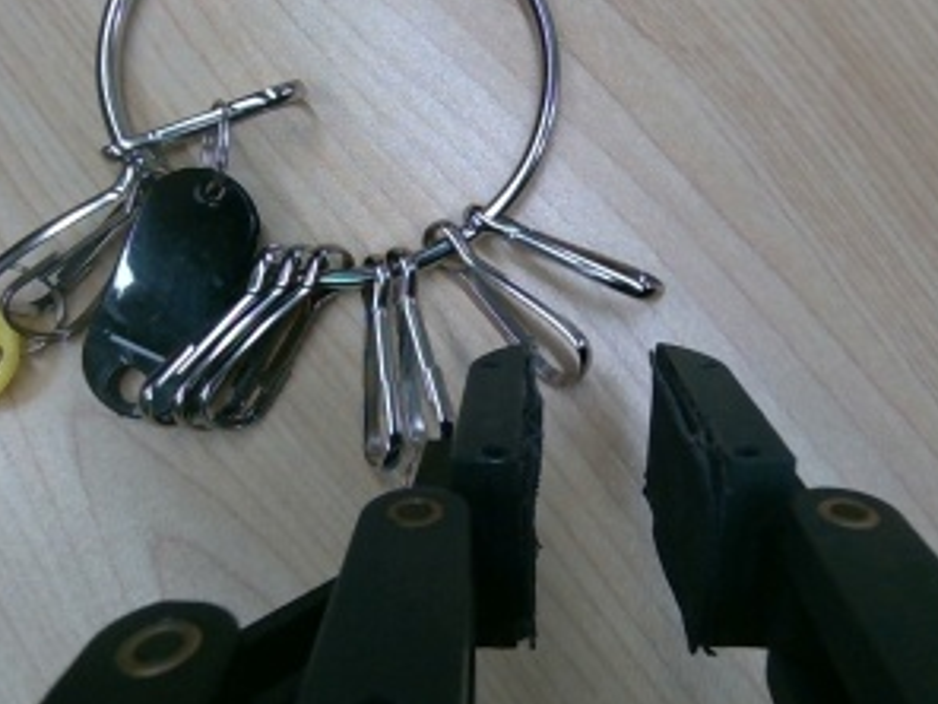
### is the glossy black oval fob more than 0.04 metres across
No.

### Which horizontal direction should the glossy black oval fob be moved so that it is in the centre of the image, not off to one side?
Right.

